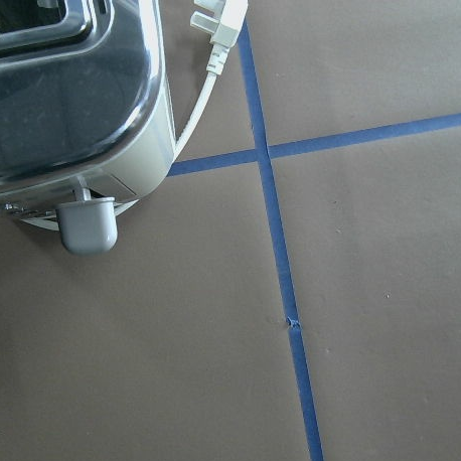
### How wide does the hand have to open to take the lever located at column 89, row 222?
Looks like 26 millimeters.

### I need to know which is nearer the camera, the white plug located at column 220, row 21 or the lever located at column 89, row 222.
The lever is closer.

